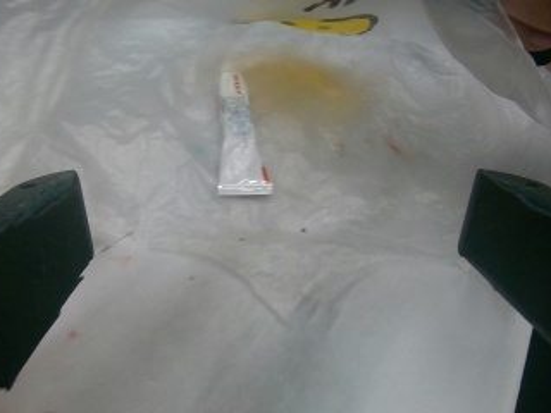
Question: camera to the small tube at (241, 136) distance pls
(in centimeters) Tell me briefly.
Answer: Estimated at 26 cm.

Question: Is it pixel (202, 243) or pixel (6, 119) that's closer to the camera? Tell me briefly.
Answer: Looks like pixel (202, 243).

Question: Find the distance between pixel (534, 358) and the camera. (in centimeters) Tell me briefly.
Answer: 7 cm.

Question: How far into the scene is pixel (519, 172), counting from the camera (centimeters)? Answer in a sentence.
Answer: The camera is 29 cm from pixel (519, 172).

